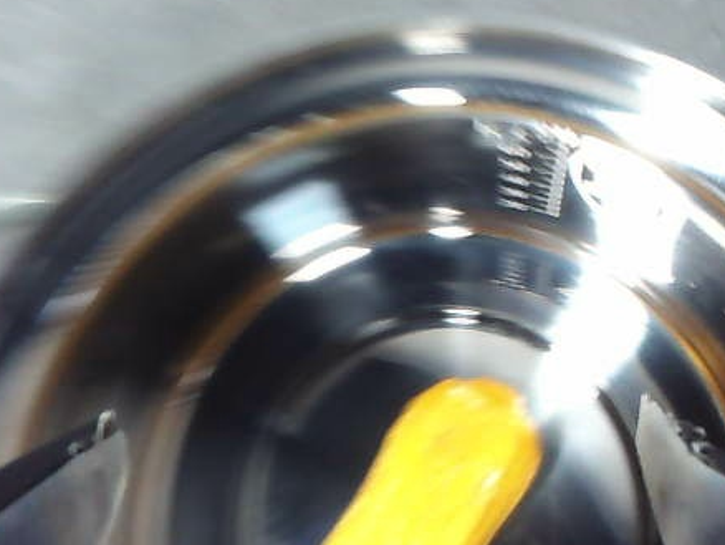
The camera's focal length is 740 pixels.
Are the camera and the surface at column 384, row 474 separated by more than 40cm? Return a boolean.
false
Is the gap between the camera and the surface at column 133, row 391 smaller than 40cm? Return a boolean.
true
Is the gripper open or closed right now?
The gripper looks open, with its two jaws well apart at the left and right edges.
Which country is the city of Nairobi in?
Nairobi is in Kenya.
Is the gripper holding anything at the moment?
Nothing that can be seen
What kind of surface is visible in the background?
There is a plain, pale grey surface in the background.
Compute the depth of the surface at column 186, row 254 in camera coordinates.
about 21.1cm
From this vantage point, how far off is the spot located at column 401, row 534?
about 19.8cm
